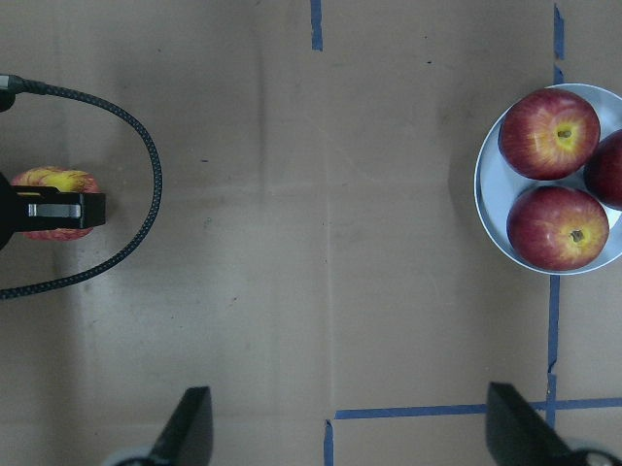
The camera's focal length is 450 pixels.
Operator: Please tell me the depth of the spot at pixel (246, 48) as seen from the camera.
Robot: 42.5 centimeters
Operator: If I'm looking through this camera, how far away is the spot at pixel (461, 115)?
Robot: 43.3 centimeters
Operator: How far away from the viewer does the spot at pixel (431, 42) sit?
Robot: 42.6 centimeters
